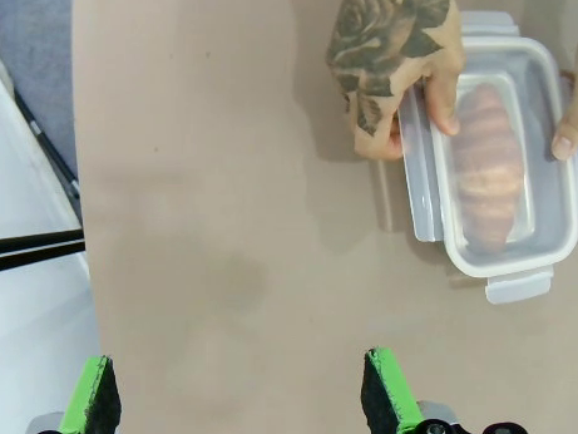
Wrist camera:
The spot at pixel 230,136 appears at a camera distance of 0.394 metres.
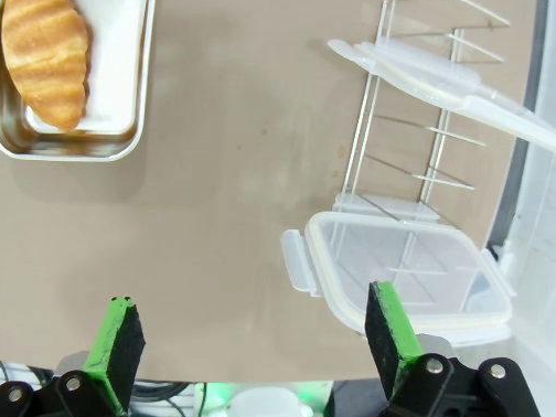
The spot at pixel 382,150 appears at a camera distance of 0.388 metres.
